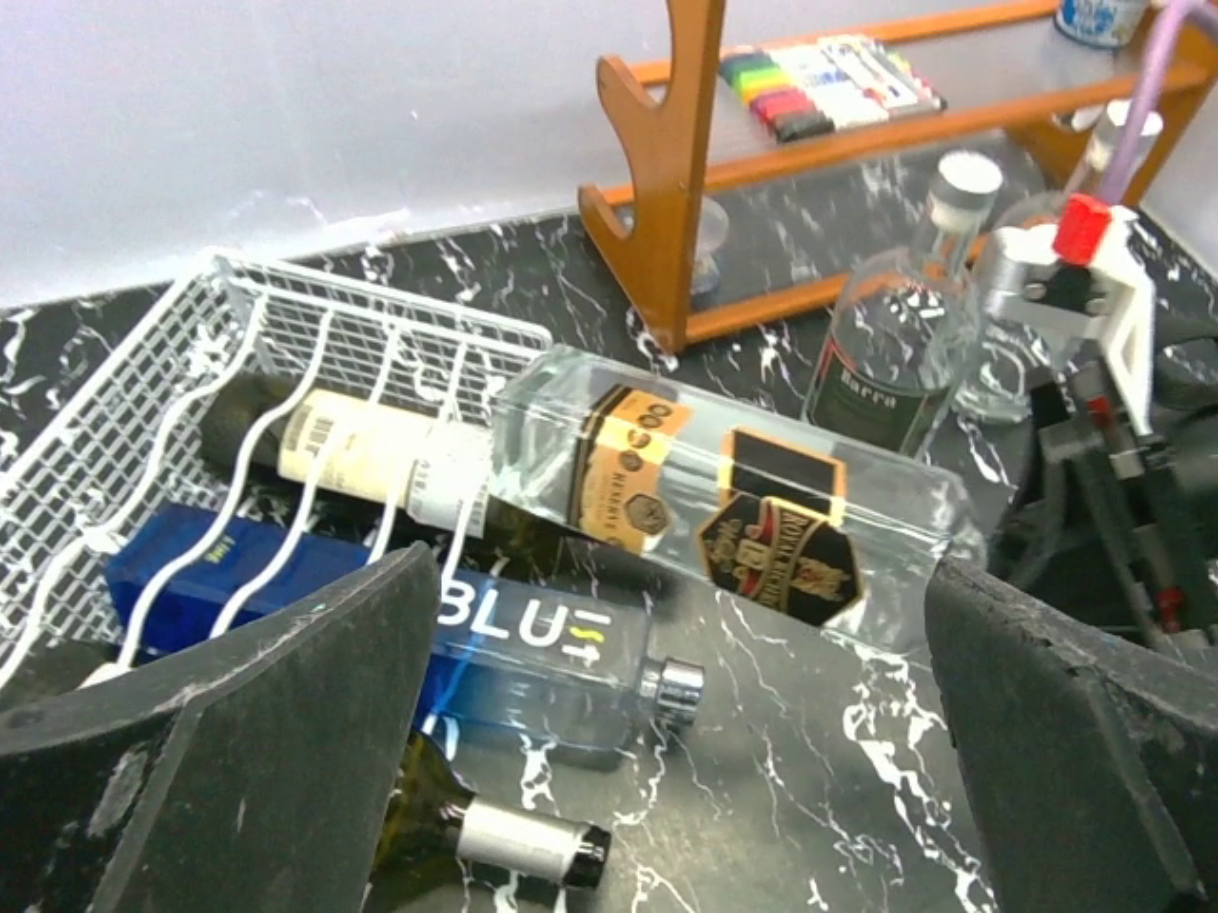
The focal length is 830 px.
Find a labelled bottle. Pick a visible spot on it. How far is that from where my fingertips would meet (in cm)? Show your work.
Where the fingertips would meet: pixel (675, 562), depth ≈ 14.9 cm
Labelled bottle: pixel (880, 388), depth ≈ 49.9 cm
Ahead = object depth − fingertip depth = 49.9 − 14.9 = 35.0 cm
Right of the fingertips ≈ 11.8 cm
Down from the fingertips ≈ -6.4 cm
Distance = √(ahead² + right² + down²) = √(35.0² + 11.8² + (-6.4)²) = 37.5 cm
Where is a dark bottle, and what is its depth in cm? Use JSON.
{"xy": [444, 822], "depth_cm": 38.3}
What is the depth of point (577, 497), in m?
0.344
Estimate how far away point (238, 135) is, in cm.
60.4
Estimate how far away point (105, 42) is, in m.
0.530
